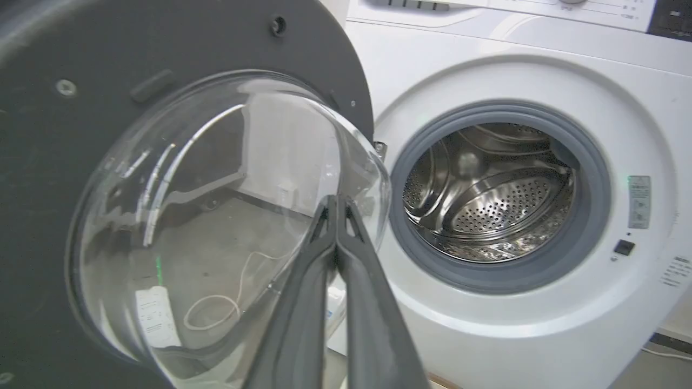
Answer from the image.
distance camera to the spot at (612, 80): 12.4 inches
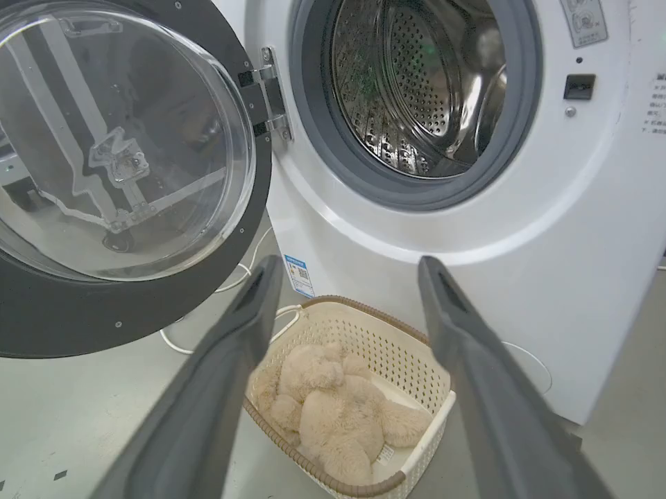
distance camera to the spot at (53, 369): 31.4 inches
